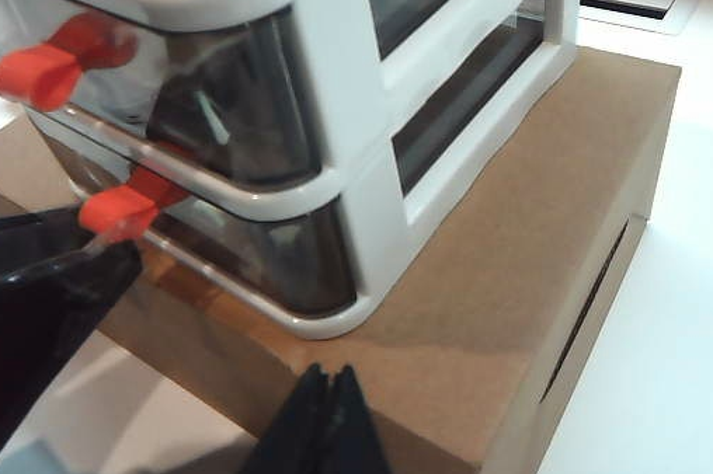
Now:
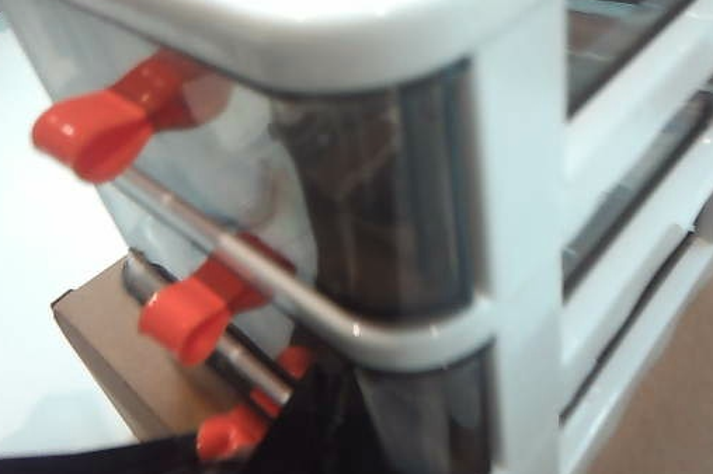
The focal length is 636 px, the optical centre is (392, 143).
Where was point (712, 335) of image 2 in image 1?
[567, 111]
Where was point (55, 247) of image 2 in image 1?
out of view
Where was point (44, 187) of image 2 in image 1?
out of view
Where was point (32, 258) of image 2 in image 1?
out of view
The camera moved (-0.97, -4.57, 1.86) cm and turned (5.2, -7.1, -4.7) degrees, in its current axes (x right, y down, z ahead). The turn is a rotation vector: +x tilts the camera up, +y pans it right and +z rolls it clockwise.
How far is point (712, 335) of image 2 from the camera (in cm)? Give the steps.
Same point in image 1: (567, 111)
Lens distortion: small
Without the rotation = (567, 111) rotated by (-5.2, 7.1, 4.7) degrees = (655, 187)
Shift in y = 187 - 335 = -148 px
Pixels from centre = 187 - 143 = 44 px
Depth = (focal length * move down - pixels from centre * move ahead) / shift = (636 * (-4.57) - 44 * 1.86) / (-148) = (-2906.52 - 81.84) / (-148) = -2988.36 / (-148) = 20.2 cm
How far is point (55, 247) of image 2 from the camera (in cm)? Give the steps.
Same point in image 1: out of view, so can't triangulate
Estimated depth: about 42.7 cm
